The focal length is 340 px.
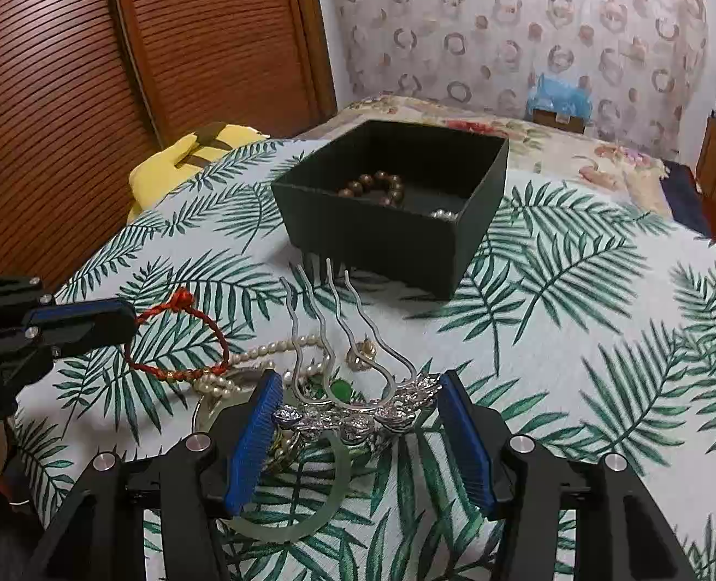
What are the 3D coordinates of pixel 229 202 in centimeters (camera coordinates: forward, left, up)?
(32.5, 13.4, 9.2)

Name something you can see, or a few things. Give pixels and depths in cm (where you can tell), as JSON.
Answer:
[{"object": "jade bangle", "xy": [305, 526]}, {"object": "silver hair comb", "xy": [356, 418], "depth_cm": 10.7}, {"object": "pearl strand", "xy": [253, 358]}, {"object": "black box", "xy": [395, 216], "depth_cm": 17.1}, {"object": "brown bead bracelet", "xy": [376, 189]}, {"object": "red cord bracelet", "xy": [176, 336]}]

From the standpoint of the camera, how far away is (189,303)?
137 millimetres

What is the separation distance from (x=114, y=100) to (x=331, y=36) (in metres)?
1.726

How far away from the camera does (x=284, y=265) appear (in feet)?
0.780

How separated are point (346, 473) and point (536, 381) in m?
0.102

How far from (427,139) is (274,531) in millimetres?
282

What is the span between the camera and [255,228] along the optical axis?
28.0 centimetres

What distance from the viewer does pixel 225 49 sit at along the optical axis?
0.806 m

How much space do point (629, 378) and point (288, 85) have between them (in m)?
1.350

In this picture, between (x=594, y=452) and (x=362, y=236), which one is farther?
(x=362, y=236)

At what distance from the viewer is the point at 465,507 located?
4.50 inches

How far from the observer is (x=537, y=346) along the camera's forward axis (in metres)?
0.162

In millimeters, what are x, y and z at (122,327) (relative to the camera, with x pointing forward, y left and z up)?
(117, 100, -15)

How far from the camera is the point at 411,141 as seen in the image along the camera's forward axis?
0.262 metres

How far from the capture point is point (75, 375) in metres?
0.191

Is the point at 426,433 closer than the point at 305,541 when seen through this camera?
No

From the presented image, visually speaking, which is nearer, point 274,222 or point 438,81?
point 274,222
